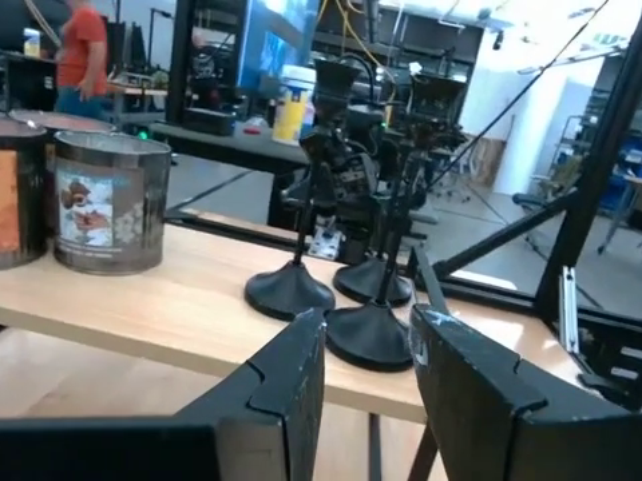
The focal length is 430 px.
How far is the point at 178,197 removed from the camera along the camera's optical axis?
12.245ft

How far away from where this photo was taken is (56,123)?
0.333m

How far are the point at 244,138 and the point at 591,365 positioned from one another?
0.975 metres

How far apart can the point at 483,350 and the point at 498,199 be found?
5.204m

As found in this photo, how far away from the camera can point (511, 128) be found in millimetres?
4716

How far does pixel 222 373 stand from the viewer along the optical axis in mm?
238

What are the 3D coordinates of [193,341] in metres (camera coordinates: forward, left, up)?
(0.247, 0.073, -0.058)

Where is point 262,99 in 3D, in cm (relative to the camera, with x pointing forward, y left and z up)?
(120.4, 16.1, 39.0)

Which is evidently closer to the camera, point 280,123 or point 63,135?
point 63,135

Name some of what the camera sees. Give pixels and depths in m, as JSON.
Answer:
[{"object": "candle stick holders", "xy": [292, 289], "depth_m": 0.303}]

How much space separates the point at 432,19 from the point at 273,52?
4080mm

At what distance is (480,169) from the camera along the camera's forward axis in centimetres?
488.5

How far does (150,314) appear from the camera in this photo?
265 millimetres

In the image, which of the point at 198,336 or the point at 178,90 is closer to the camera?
the point at 198,336

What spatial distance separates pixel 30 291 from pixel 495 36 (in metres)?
5.334

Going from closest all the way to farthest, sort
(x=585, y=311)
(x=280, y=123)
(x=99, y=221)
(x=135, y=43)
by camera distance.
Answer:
(x=99, y=221) < (x=585, y=311) < (x=280, y=123) < (x=135, y=43)

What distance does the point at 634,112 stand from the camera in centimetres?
66.7

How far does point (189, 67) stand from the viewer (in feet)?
3.630
